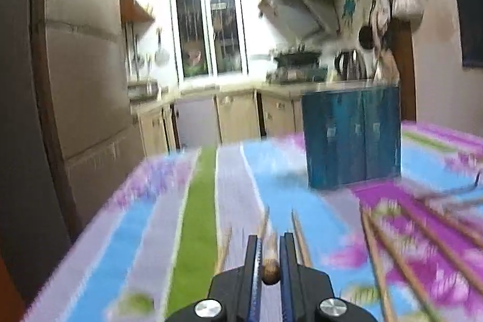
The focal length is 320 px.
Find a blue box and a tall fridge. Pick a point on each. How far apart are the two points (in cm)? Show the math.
Blue box: pixel (353, 127), depth ≈ 41.7 cm
Tall fridge: pixel (46, 118), depth ≈ 62.3 cm
Difference across the image ≈ 64.2 cm
Depth difference = 62.3 − 41.7 = 20.6 cm
Straight-line distance = √(difference across the image² + depth difference²) = √(64.2² + 20.6²) = 67.4 cm
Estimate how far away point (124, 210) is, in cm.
48.0
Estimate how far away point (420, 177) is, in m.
0.472
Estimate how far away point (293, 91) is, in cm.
168.8
